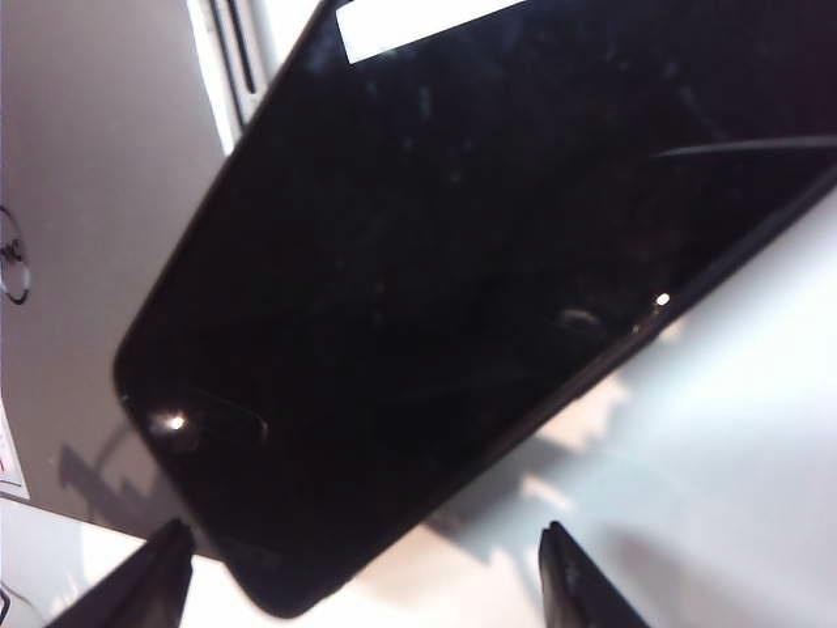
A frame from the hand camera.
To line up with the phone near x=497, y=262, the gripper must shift right.
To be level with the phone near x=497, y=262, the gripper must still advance 0.027 m.
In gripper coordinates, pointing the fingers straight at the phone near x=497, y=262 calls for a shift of 0.020 m to the right and 0.037 m up.
